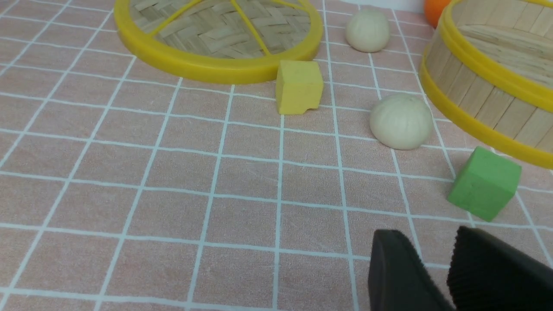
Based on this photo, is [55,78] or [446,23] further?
[446,23]

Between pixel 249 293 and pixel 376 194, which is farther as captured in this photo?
pixel 376 194

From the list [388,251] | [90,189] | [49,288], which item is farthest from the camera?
[90,189]

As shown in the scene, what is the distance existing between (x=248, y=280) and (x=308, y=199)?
0.079m

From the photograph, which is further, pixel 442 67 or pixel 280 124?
pixel 442 67

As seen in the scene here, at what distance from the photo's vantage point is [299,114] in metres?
0.356

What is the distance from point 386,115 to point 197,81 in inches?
6.95

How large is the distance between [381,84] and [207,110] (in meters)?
0.186

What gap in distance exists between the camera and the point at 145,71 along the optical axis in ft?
1.210

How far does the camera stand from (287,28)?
0.416 meters

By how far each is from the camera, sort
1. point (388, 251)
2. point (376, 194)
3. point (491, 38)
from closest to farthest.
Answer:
point (388, 251)
point (376, 194)
point (491, 38)

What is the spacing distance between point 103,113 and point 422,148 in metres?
0.274

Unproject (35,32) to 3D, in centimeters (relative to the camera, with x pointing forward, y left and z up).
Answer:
(38.7, 24.1, 12.7)

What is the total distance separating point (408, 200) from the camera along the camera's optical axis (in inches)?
11.87

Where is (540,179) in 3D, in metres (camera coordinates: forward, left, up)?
(0.337, -0.226, -0.016)

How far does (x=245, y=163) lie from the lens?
30.5cm

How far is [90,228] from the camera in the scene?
0.808 ft

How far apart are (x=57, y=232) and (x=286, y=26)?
0.296 m

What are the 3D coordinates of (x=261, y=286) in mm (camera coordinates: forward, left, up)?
(236, 10, -76)

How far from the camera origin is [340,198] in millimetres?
294

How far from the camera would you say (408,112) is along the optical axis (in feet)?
1.071

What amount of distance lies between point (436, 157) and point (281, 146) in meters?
0.136

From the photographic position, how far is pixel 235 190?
285mm
